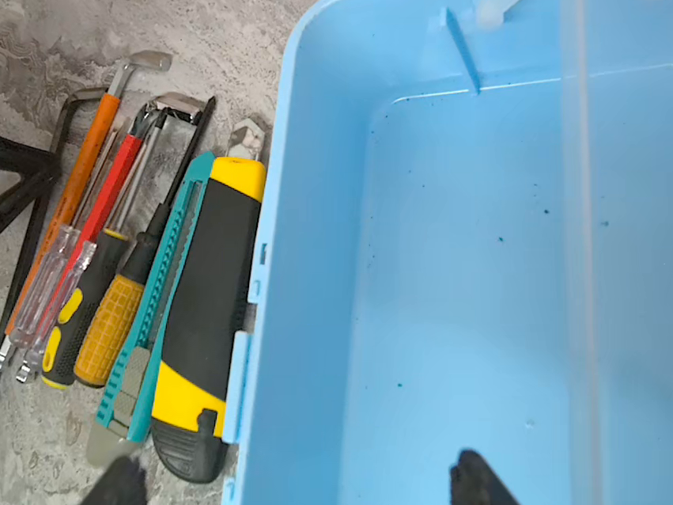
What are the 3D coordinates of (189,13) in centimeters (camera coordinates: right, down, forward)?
(-9.8, -14.8, 32.7)

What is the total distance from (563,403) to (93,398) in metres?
0.237

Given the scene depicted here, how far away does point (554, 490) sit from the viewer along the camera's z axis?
19.6 centimetres

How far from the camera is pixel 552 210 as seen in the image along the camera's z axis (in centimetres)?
21.1

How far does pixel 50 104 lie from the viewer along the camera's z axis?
14.68 inches

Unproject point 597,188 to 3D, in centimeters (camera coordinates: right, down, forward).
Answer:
(9.5, -2.4, 20.6)

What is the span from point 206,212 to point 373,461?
0.133 metres

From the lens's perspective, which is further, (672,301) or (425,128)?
(425,128)

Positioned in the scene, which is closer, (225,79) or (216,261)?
(216,261)

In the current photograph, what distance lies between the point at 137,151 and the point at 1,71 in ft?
0.666

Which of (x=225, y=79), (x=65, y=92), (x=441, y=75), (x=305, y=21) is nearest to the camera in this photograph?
(x=305, y=21)

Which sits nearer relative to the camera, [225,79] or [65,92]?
[225,79]

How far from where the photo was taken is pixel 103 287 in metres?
0.291

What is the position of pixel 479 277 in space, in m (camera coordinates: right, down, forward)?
(0.055, 0.008, 0.218)

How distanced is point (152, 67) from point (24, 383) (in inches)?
7.90

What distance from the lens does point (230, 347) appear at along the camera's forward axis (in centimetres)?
25.2

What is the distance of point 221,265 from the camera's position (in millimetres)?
258

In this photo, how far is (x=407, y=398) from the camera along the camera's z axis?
0.725 ft

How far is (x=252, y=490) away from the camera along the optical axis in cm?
17.1

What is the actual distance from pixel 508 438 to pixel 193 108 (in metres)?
0.224

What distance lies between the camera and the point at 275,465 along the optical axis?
0.181 metres

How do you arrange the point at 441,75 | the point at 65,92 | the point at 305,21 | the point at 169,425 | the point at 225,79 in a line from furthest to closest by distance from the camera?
the point at 65,92 → the point at 225,79 → the point at 169,425 → the point at 441,75 → the point at 305,21

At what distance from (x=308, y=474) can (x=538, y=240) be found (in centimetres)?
11.8
